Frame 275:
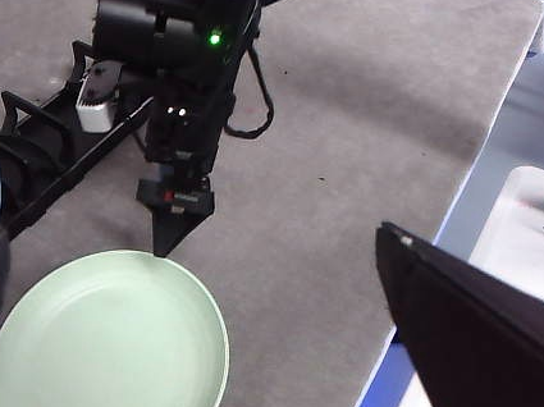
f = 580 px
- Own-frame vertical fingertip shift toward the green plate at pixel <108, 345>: down
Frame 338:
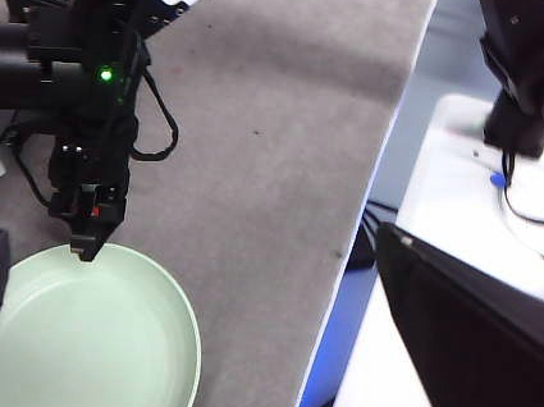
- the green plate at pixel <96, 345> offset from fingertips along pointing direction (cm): 28
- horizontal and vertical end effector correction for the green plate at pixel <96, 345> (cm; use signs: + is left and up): 8, -27
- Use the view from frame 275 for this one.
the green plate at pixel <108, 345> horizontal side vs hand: left
